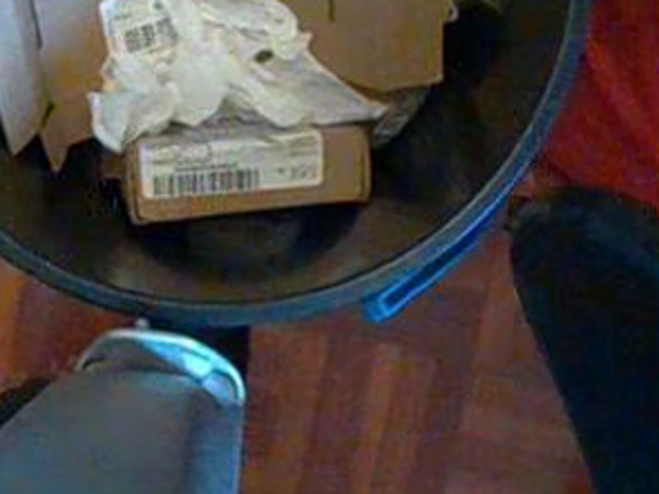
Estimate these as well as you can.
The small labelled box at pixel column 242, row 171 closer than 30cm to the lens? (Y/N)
N
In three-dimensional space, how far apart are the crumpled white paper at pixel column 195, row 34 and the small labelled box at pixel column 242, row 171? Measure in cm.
6.8cm
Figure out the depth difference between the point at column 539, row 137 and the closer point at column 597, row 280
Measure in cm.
26.9cm
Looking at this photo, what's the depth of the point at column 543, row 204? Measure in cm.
9.9cm
